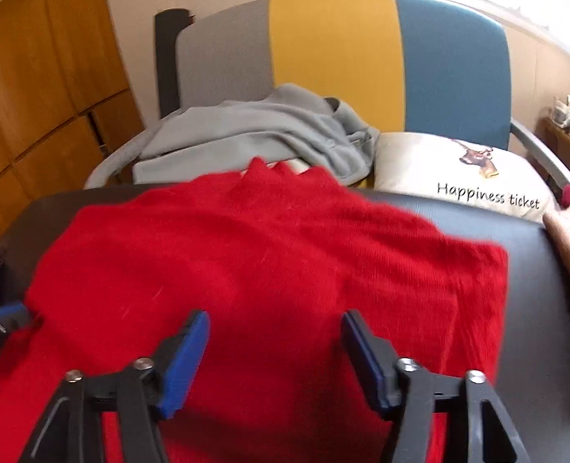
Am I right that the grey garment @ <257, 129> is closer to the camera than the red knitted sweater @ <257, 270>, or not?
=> no
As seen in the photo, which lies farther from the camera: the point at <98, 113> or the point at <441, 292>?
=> point at <98, 113>
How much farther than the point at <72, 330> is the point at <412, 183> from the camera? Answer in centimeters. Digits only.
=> 32.3
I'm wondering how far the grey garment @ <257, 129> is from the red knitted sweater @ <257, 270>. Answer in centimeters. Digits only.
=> 47.3
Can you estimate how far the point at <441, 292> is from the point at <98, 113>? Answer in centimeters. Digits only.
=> 138.6
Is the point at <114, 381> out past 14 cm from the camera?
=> no
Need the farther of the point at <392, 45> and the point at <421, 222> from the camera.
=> point at <392, 45>
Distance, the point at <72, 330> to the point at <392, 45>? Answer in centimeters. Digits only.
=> 84.9
